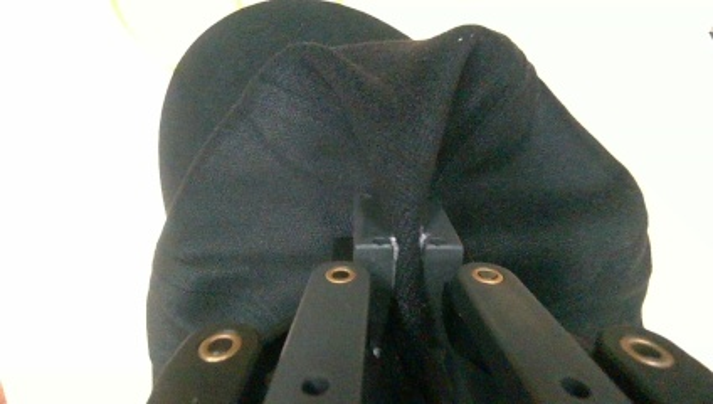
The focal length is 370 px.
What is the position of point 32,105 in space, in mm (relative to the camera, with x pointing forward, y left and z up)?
(234, 208, 63)

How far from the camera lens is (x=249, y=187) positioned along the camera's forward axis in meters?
0.132

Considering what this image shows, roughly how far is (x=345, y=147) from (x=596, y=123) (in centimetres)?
21.4

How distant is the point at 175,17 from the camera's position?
0.801 feet

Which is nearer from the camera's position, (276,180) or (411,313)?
(411,313)

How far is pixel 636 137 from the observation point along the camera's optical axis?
25.2 cm

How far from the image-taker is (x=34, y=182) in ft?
0.750

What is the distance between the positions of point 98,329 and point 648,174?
0.373m

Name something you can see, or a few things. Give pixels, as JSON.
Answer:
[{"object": "black cloth", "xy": [404, 169]}]

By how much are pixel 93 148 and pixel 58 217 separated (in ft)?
0.157

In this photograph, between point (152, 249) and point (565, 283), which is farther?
point (152, 249)

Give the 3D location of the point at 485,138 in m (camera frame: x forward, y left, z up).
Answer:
(0.133, -0.048, 0.023)

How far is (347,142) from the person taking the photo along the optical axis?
12.8cm

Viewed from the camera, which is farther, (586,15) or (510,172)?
(586,15)

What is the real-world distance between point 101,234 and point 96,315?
4.9 centimetres

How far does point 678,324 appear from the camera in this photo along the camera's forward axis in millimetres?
240

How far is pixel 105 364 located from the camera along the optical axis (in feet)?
0.718

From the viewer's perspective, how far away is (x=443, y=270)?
8.3cm
